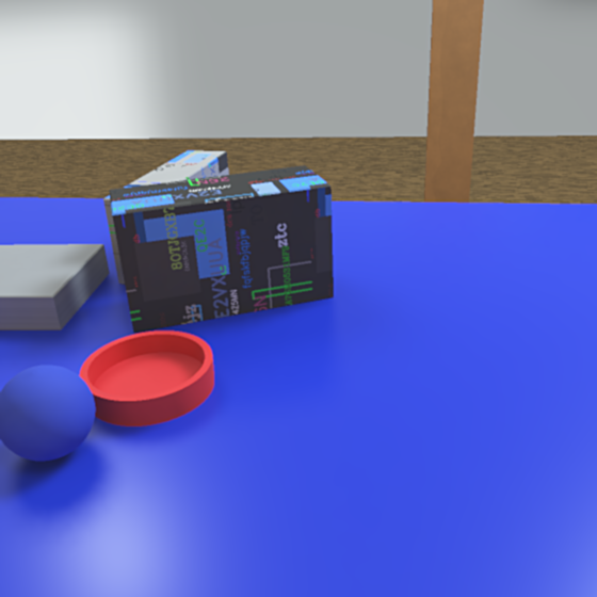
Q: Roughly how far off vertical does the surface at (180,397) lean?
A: 0°.
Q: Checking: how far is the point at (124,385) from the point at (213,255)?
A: 0.091 metres.
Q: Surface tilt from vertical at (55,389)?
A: 53°.
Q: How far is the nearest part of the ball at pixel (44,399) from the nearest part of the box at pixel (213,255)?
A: 0.083 metres.
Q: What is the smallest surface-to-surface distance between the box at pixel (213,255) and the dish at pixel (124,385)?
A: 0.028 metres.
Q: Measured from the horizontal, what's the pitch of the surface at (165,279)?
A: 90°.
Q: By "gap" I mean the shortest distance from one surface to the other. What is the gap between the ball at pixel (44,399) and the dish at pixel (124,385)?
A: 0.005 metres.
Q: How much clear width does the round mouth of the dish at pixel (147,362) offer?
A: 0.057 metres.
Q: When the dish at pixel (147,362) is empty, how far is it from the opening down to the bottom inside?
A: 0.011 metres.
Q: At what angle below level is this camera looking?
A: 26°.
